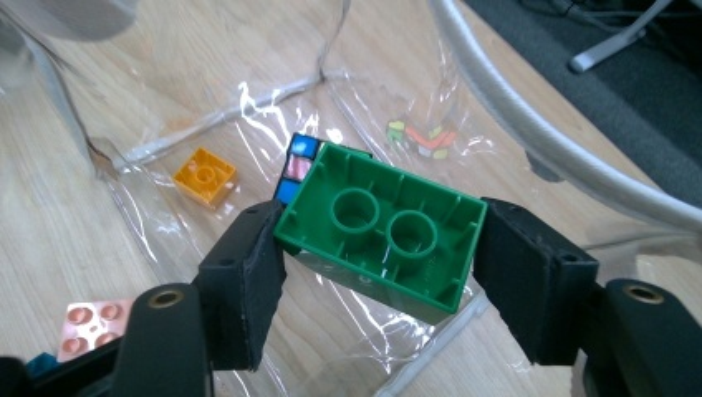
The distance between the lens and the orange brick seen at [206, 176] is 0.256 metres.
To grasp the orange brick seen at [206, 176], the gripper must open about 0.035 metres.
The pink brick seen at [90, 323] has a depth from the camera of 0.204 metres.
